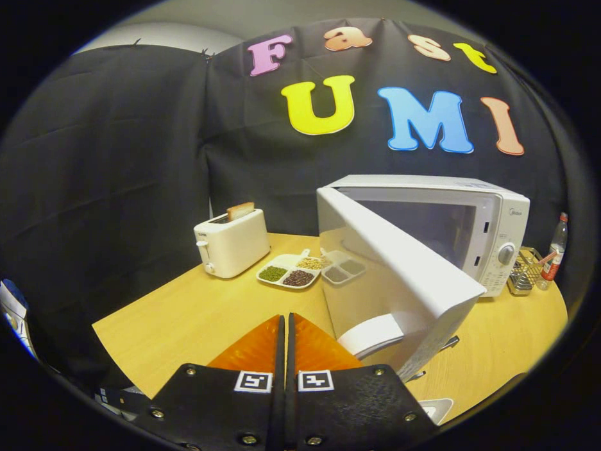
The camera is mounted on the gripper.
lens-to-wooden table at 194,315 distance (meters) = 0.369
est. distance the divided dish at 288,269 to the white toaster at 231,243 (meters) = 0.169
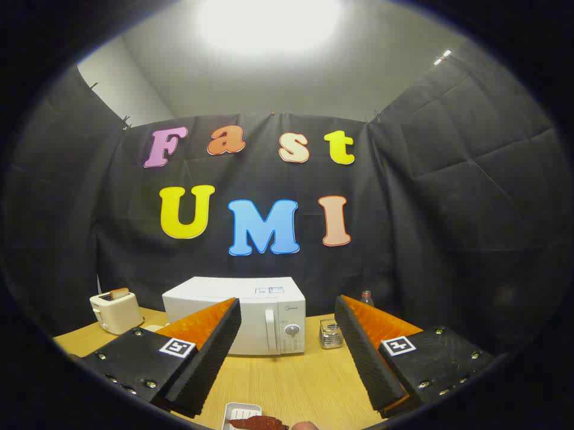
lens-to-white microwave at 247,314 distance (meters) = 0.418
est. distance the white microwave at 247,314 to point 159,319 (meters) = 0.581
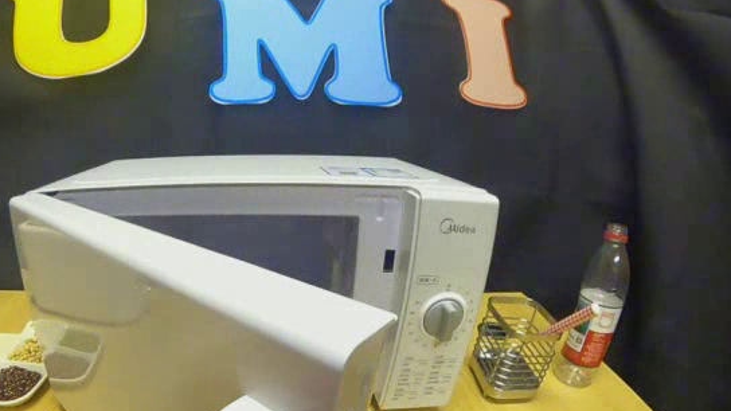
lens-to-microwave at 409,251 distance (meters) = 0.336
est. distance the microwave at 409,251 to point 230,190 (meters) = 0.143
